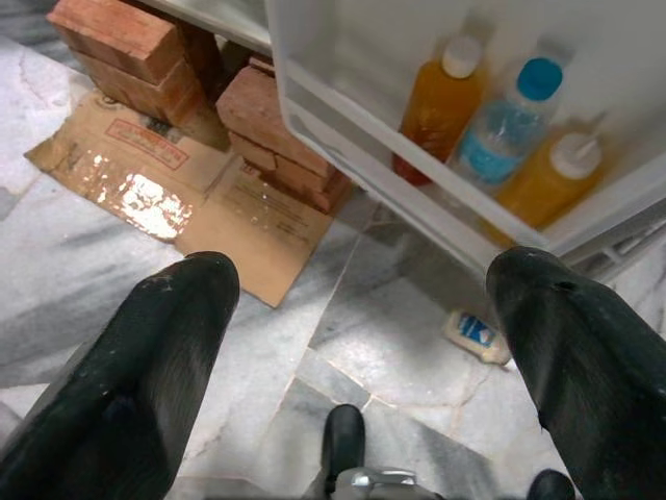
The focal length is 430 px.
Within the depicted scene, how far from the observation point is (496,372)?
70.3 cm

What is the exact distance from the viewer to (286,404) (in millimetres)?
691

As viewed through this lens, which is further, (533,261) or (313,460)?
(313,460)

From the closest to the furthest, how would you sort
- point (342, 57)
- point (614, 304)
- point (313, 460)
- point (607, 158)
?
point (614, 304), point (607, 158), point (342, 57), point (313, 460)

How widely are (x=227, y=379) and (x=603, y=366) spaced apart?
2.316ft

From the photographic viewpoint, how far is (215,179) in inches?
32.02

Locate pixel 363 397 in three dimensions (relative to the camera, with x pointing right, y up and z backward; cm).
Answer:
(5.0, -24.4, -69.3)

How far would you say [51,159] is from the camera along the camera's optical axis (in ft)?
2.719

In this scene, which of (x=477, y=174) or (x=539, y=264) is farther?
(x=477, y=174)

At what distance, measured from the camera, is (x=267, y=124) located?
63.9 cm

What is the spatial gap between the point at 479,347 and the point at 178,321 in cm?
69.3

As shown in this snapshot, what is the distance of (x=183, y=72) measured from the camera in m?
0.767

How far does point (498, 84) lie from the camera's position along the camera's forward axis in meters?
0.342

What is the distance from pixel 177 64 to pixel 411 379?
677 millimetres

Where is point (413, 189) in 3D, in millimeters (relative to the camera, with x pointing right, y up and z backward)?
(86, 64, -451)

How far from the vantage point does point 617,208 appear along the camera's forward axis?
0.980 ft

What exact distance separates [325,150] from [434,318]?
38.7 cm

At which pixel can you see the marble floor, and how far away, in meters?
(386, 343), 0.719 meters
